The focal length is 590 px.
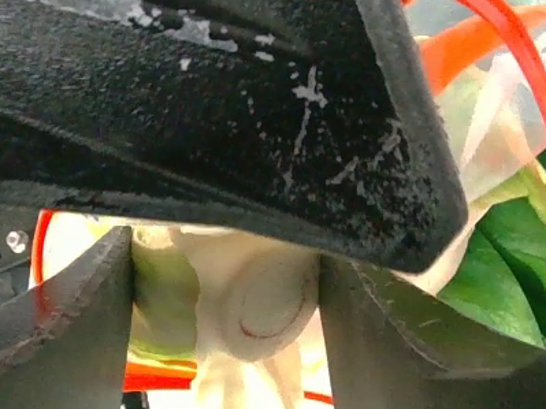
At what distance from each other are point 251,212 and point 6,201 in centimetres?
2.8

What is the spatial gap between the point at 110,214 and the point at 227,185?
0.55 inches

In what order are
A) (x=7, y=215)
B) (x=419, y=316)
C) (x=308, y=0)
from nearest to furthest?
(x=308, y=0)
(x=419, y=316)
(x=7, y=215)

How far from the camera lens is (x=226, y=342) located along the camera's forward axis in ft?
0.441

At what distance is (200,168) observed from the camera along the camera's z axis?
0.223 ft

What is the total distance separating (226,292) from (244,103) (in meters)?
0.072

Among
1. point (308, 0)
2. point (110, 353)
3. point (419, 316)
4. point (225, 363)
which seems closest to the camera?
point (308, 0)

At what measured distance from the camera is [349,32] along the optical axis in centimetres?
6.0

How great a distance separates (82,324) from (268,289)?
0.167 ft

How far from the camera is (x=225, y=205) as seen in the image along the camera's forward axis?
0.233 feet

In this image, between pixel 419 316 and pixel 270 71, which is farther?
pixel 419 316

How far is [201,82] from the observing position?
6.0 centimetres

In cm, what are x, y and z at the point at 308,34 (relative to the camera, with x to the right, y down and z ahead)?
(0.4, -1.7, 6.0)

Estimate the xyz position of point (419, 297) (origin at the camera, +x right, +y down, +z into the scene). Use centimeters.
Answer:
(2.4, 1.5, 9.9)

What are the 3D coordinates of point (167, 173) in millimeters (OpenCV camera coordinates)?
(-12, -4, 68)

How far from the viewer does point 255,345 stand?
5.45 inches

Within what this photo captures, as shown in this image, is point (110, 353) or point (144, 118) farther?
point (110, 353)

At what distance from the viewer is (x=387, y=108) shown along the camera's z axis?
66mm

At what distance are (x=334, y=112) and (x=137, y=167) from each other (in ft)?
0.076

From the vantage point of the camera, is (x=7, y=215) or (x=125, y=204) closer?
(x=125, y=204)

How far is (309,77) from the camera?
0.206 ft

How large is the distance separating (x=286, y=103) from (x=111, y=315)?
0.067 m

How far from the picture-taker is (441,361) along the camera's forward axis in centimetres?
7.0
